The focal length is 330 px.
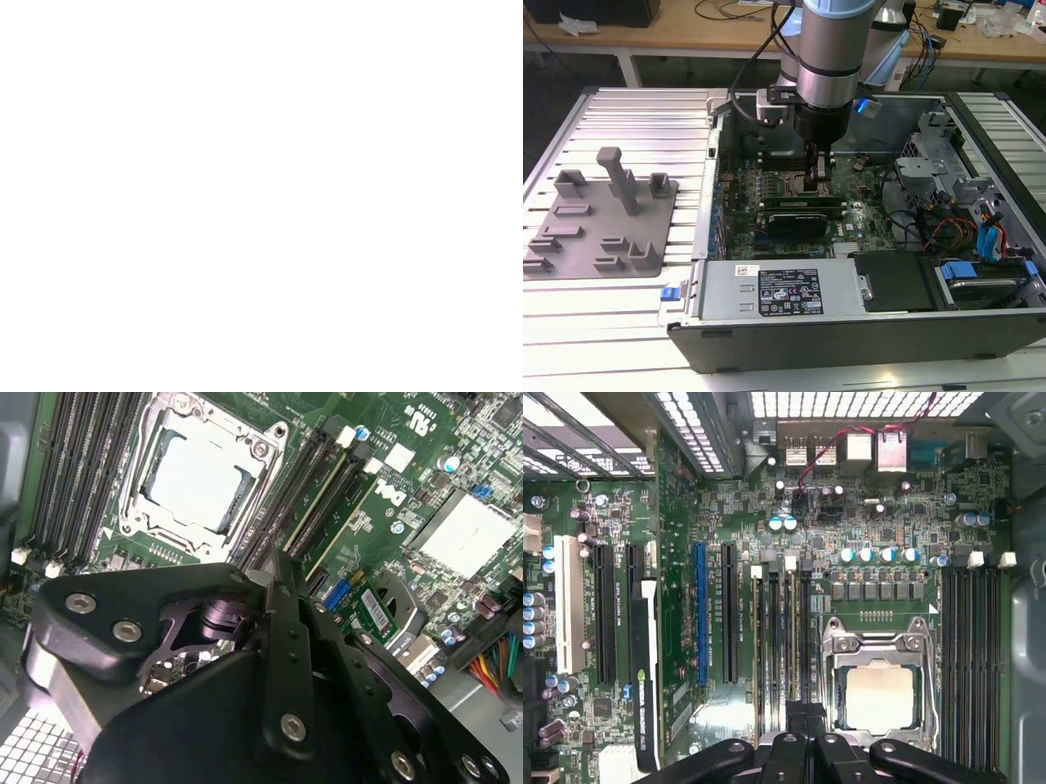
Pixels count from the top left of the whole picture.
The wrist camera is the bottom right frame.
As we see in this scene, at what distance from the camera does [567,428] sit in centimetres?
14.5

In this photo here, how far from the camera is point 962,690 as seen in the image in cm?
21.1

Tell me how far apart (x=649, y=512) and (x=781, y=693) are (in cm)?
14.7

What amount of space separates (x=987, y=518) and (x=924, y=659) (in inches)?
3.91

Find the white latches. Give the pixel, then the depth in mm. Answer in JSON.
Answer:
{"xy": [790, 562], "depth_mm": 194}

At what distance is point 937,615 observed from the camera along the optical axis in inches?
8.42

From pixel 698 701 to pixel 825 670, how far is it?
84mm

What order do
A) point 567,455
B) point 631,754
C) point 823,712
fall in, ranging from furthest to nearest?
1. point 631,754
2. point 567,455
3. point 823,712

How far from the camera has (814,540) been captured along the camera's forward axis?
211 millimetres

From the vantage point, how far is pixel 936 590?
214mm

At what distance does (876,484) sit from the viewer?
206mm

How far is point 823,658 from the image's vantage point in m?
0.212

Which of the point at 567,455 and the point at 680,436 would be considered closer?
the point at 680,436

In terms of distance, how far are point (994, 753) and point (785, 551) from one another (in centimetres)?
19.3

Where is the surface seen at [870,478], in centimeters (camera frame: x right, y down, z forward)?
(5.4, -7.1, 20.1)

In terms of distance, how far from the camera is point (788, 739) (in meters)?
0.116

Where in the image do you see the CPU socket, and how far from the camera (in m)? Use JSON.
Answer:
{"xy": [878, 695], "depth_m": 0.207}

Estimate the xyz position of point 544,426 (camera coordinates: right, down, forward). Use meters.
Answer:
(-0.107, -0.075, 0.144)

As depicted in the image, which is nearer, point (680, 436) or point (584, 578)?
point (680, 436)
